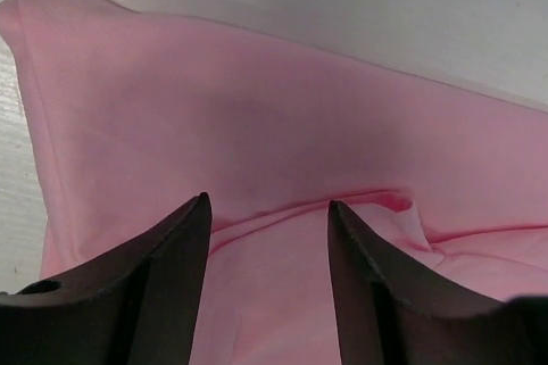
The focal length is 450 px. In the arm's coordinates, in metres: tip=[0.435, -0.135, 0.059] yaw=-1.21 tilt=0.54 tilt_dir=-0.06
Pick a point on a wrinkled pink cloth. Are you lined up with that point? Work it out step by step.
Wrinkled pink cloth: pixel (266, 118)
Spot straight below the gripper: (248, 157)
Offset right in the image ≈ 0.008 m
Offset up in the image ≈ 0.017 m
Image right, in the arm's axes = (cos(yaw), sin(yaw)) = (cos(-1.21), sin(-1.21)) = (0.353, -0.936)
Image up, in the arm's axes = (-sin(yaw), cos(yaw)) = (0.936, 0.353)
Move = offset right * image right + offset up * image up = 0.008 * (0.353, -0.936) + 0.017 * (0.936, 0.353) = (0.019, -0.001) m
New position = tip + move = (0.435, -0.135) + (0.019, -0.001) = (0.454, -0.136) m
Distance to move = sqrt(0.019^2 + (-0.001)^2) = 0.019 m
Lined up (within 0.02 m)? 0.019 < 0.02, so yes
